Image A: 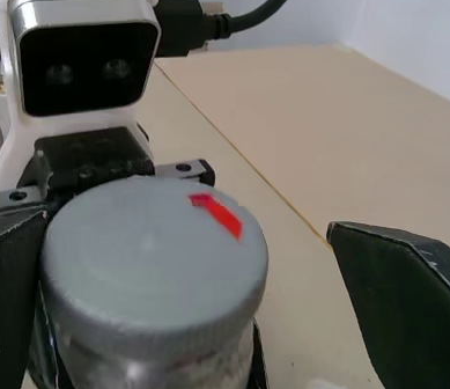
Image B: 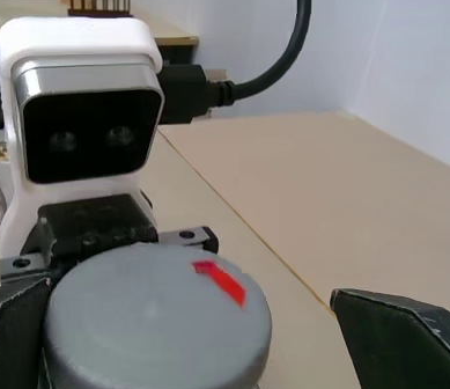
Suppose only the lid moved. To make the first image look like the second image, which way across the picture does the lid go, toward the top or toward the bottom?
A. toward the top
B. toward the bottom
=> B
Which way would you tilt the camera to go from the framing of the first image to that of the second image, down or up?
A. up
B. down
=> A
